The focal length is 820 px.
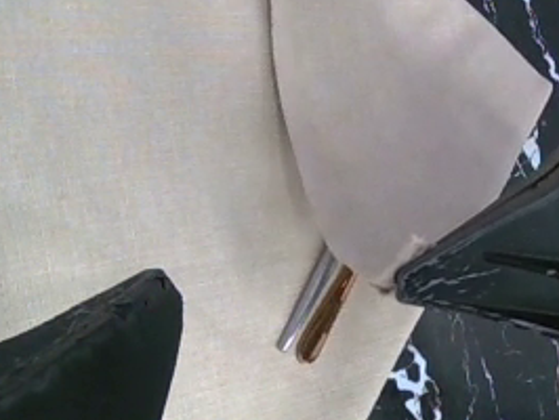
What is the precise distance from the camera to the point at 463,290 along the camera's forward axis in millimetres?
296

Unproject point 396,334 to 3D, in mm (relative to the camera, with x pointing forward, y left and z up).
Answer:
(412, -59, -63)

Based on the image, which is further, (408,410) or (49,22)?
(408,410)

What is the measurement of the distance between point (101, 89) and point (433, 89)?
0.581ft

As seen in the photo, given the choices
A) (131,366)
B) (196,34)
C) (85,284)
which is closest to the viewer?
(131,366)

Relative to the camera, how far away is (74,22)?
35.1 centimetres

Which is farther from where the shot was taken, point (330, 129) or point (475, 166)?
point (475, 166)

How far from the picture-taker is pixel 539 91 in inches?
18.24

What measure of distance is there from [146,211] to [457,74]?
0.623ft

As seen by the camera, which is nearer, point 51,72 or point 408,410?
point 51,72

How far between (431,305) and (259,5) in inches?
6.93

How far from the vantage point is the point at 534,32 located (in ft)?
1.64

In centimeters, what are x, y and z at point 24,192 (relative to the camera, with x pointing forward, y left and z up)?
(33.4, 9.5, 0.7)

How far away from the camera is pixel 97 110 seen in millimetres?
352

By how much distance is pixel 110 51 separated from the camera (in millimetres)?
357

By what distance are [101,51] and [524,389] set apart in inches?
11.47

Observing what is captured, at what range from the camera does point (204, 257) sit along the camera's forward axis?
0.37m

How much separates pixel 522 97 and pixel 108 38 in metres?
0.23

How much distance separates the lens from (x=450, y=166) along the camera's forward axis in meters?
0.43

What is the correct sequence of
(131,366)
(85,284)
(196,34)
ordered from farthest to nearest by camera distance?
1. (196,34)
2. (85,284)
3. (131,366)

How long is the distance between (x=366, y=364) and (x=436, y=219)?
82 millimetres

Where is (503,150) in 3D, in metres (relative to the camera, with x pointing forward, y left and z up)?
(0.445, -0.125, 0.033)

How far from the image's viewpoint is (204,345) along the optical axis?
0.36m
